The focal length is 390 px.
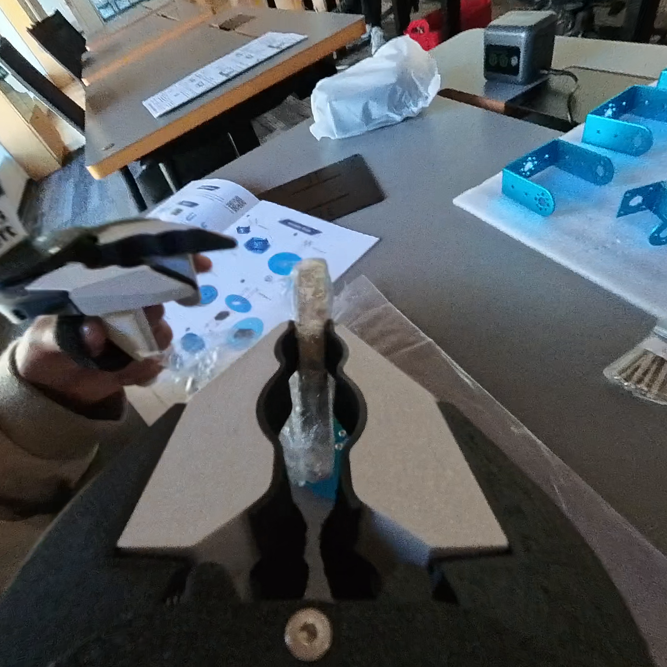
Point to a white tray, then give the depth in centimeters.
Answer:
(652, 256), 29.4 centimeters

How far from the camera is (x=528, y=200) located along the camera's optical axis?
362 millimetres

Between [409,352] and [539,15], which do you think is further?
[539,15]

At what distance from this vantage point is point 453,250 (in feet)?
1.200

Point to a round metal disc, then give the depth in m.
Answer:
(311,301), 0.136 m

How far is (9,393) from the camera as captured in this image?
260 mm

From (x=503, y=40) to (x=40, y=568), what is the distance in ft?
2.138

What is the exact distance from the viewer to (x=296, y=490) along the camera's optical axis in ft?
0.825

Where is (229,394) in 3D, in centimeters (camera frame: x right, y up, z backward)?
(-2.7, -1.6, -9.6)

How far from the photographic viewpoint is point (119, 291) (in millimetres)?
189

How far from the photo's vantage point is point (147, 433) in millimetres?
82

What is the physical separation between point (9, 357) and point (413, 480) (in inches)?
12.46

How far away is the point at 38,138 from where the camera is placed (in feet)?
12.611

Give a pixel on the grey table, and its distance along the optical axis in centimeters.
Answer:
[478,286], 32.7 centimeters

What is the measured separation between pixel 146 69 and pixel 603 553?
1.907 meters

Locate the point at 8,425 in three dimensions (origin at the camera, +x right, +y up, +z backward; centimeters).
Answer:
(-23.9, -6.9, -26.6)

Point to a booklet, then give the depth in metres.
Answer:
[264, 246], 0.461 metres

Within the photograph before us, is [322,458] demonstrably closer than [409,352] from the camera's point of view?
Yes

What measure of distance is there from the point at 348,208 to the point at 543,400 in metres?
0.306

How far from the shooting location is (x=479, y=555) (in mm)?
61
